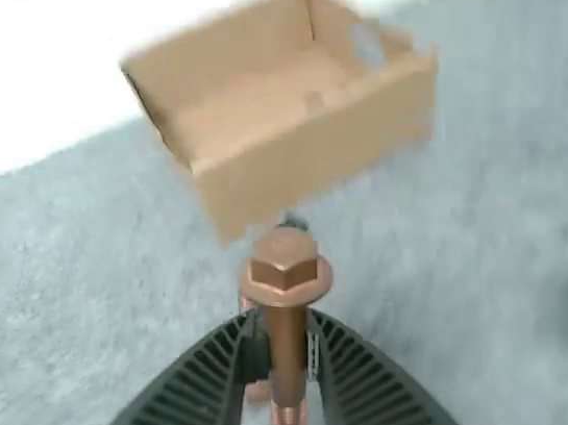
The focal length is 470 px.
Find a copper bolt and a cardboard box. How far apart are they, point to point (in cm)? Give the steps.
Copper bolt: at (286, 276), depth ~ 10.3 cm
Cardboard box: at (274, 99), depth ~ 44.3 cm
Offset across the image ~ 14.4 cm
Depth offset = 44.3 - 10.3 = 34.0 cm
Distance = sqrt(offset across the image**2 + depth offset**2) = sqrt(14.4**2 + 34.0**2) = 36.9 cm
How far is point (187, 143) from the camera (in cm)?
41.8
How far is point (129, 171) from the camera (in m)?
0.411
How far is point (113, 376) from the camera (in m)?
0.282
